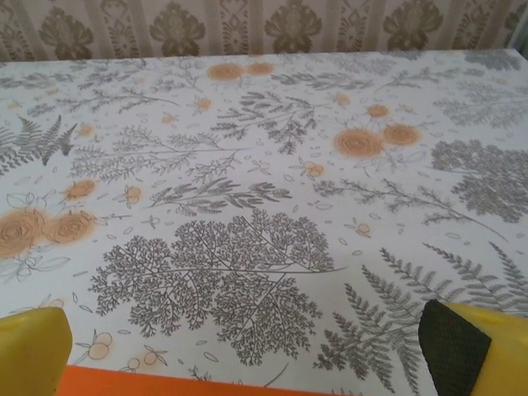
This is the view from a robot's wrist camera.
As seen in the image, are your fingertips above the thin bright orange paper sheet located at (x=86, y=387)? yes
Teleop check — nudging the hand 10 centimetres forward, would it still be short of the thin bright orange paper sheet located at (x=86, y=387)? no
